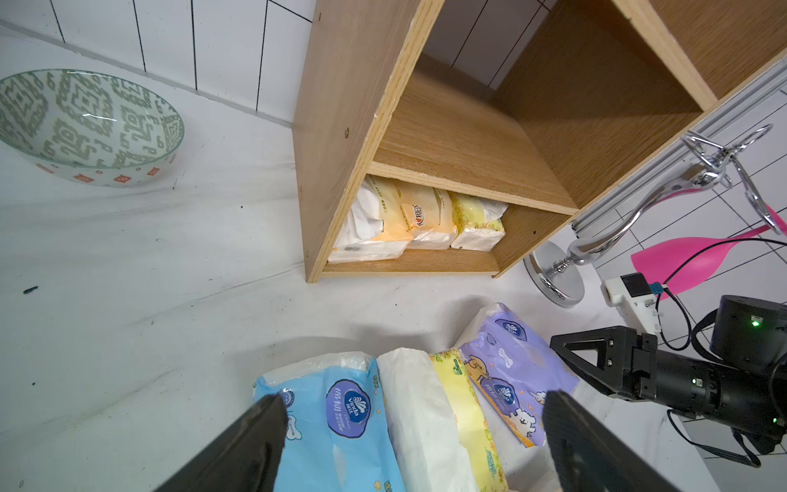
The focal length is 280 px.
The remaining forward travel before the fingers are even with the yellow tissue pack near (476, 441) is 3.3 inches.
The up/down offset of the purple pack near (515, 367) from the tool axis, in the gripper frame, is 6.3 inches down.
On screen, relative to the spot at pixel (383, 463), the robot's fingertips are higher.
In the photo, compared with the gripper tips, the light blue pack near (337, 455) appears lower.
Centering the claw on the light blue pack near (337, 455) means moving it 1.9 inches to the left and 4.9 inches down.
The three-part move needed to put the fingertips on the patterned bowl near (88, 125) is 12.2 inches to the left, 2.6 inches up and 9.0 inches forward.
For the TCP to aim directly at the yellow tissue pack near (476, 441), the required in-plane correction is 2.4 inches to the right and 6.6 inches down.
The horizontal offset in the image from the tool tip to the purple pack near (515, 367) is 4.7 inches to the right.
